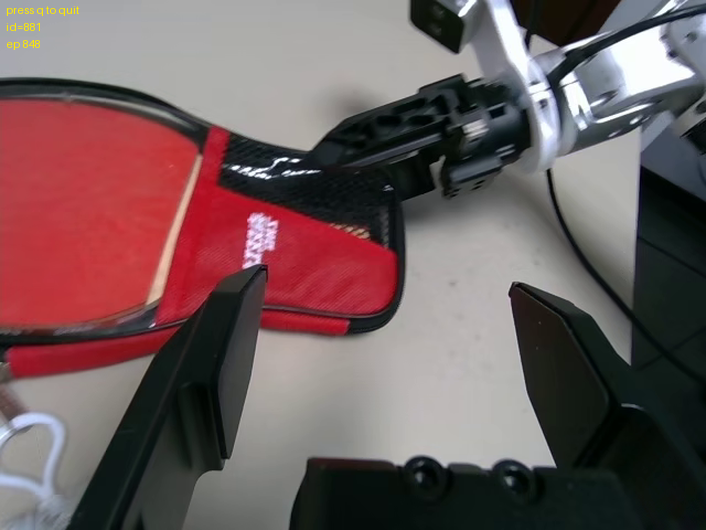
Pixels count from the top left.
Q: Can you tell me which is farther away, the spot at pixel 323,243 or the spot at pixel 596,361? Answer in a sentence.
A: Out of the spot at pixel 323,243 and the spot at pixel 596,361, the one further from the camera is the spot at pixel 323,243.
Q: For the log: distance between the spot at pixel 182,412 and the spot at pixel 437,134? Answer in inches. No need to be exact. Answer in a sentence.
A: Measured in 3D, the distance from the spot at pixel 182,412 to the spot at pixel 437,134 is 8 inches.
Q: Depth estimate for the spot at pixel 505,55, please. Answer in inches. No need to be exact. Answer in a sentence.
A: The spot at pixel 505,55 has a depth from the camera of 9 inches.
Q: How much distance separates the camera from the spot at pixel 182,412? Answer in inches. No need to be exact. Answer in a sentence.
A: The distance from the camera to the spot at pixel 182,412 is 3 inches.
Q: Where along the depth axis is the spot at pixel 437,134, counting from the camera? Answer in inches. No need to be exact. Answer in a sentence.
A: The spot at pixel 437,134 has a depth from the camera of 9 inches.
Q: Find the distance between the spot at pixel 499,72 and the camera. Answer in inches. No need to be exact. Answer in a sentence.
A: From where the picture was taken, the spot at pixel 499,72 is about 10 inches away.
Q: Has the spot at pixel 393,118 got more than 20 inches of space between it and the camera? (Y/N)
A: N
